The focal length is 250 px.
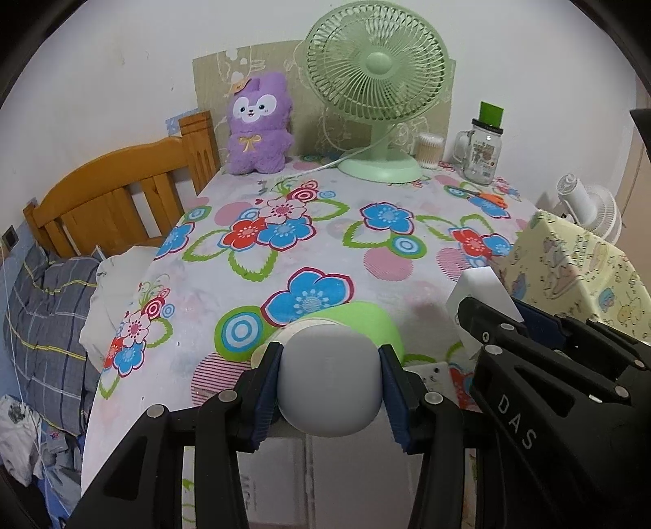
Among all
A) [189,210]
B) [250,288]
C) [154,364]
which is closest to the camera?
[154,364]

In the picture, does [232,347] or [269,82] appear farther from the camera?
[269,82]

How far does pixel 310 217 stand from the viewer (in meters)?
0.327

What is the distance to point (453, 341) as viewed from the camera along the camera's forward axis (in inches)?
7.64

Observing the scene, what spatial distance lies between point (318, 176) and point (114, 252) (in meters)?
0.727

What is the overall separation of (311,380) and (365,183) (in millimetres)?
383

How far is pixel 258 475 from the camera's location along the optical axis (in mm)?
106

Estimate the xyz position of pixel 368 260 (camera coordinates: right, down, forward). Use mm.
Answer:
(42, -25, 264)

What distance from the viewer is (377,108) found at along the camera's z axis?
11.68 inches

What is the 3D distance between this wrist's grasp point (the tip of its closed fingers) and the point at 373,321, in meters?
0.082

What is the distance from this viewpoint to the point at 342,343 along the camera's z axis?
0.109 metres

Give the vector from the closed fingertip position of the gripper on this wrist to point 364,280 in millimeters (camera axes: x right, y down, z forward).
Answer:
(36, -39, 114)

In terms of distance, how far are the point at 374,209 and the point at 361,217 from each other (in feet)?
0.096

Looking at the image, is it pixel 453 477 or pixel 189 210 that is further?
pixel 189 210

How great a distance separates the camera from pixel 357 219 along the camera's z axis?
1.057ft

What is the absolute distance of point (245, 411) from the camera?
69mm

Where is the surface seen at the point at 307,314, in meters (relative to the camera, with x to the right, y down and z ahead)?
(-0.017, 0.025, 0.208)

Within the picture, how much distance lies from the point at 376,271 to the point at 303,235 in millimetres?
102

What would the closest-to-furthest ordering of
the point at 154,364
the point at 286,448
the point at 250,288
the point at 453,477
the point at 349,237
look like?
the point at 453,477 → the point at 286,448 → the point at 154,364 → the point at 250,288 → the point at 349,237

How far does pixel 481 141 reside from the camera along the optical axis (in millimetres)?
381

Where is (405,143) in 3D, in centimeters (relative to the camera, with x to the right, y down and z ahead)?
(18.5, -33.9, 51.5)

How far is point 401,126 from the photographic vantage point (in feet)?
1.598

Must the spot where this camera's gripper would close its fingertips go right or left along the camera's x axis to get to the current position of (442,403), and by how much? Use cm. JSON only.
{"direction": "right", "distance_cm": 3.8}

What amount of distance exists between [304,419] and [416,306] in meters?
0.162

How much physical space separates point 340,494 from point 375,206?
1.118ft

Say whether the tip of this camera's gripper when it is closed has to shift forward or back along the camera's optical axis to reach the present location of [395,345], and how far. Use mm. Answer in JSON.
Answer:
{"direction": "forward", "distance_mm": 57}
